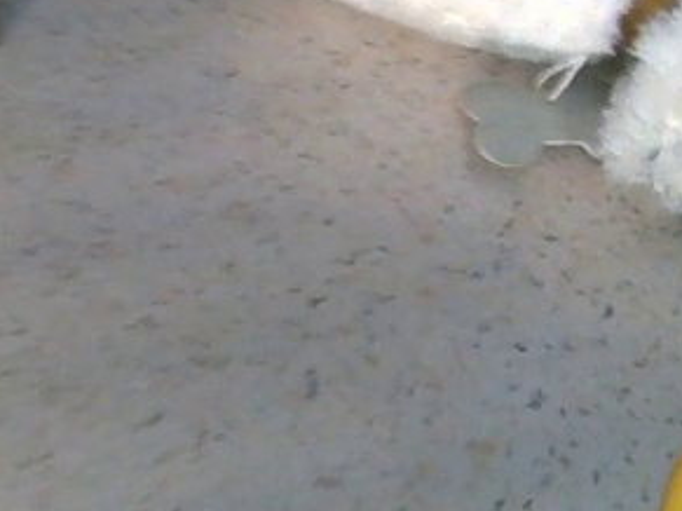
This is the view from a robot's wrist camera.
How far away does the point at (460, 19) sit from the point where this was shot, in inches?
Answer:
Estimated at 11.4 in.
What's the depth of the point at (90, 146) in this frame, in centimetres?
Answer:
Estimated at 27.4 cm.
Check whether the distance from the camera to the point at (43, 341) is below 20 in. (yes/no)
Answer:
Yes.
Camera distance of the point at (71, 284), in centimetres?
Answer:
I'd say 25.2 cm.
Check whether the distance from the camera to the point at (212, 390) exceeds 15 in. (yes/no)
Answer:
No.
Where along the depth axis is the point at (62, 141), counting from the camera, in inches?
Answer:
The depth is 10.7 in.
